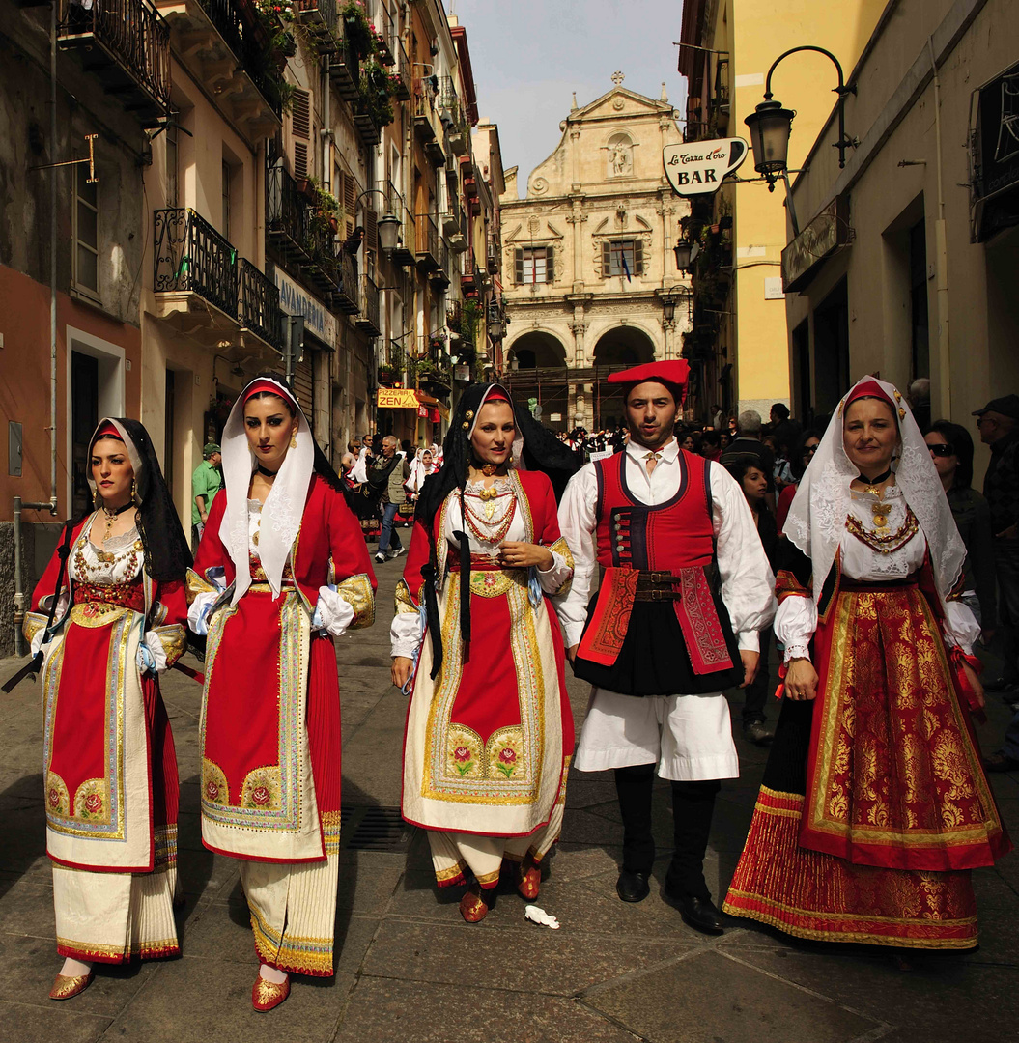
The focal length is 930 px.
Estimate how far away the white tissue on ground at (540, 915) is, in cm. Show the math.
Endpoints: (524, 909), (560, 926)
Physical size ~ 13.5 cm
Apparent size = sqrt((560 - 524)**2 + (926 - 909)**2) = 40 px
Distance = focal length * physical size / apparent size = 930 * 13.5 / 40 = 313.9 cm
